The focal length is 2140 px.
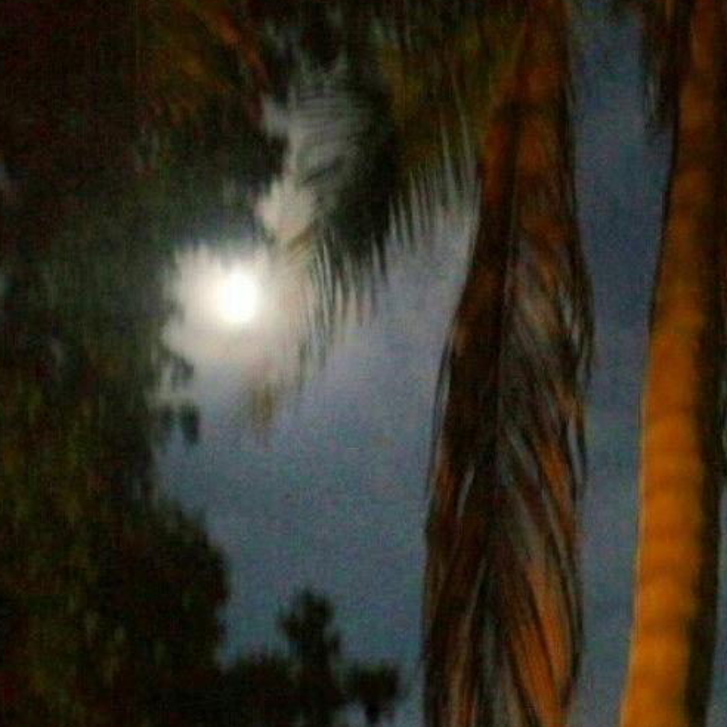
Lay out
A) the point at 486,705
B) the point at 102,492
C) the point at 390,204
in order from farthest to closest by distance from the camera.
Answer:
the point at 102,492
the point at 390,204
the point at 486,705

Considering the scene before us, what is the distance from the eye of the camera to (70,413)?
28.1 ft

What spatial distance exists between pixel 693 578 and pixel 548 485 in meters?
0.55

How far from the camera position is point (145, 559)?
964cm

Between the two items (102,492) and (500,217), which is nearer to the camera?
(500,217)

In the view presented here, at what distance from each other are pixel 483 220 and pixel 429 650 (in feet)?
4.52

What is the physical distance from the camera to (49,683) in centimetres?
798

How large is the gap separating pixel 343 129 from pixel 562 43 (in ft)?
4.09

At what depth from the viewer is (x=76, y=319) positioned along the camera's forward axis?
859 centimetres

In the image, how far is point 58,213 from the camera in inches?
294

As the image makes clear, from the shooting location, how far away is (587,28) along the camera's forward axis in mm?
6679

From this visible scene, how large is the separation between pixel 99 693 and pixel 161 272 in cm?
177

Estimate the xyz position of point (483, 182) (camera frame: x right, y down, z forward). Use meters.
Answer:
(0.35, -0.52, 6.16)

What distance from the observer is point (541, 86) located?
6.27 m

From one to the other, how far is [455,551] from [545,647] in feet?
1.18

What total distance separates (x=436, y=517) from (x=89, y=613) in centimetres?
334

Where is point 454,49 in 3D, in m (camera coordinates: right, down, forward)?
(0.29, -1.02, 6.95)

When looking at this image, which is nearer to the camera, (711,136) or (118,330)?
(711,136)

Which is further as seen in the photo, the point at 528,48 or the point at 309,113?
the point at 309,113

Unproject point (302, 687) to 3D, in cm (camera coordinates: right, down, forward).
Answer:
(-32, 169, 1118)

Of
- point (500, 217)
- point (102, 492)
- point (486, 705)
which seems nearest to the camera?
point (486, 705)

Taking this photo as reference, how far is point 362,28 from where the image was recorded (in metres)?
6.98

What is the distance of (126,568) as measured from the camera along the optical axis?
9.44m
